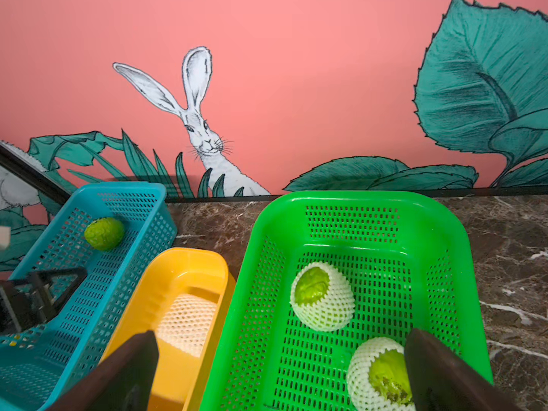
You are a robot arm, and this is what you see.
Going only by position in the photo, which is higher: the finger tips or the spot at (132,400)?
the finger tips
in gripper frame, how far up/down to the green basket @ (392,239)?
down: 5.2 inches
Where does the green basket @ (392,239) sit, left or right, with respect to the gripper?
right
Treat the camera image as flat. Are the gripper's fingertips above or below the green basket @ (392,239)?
below
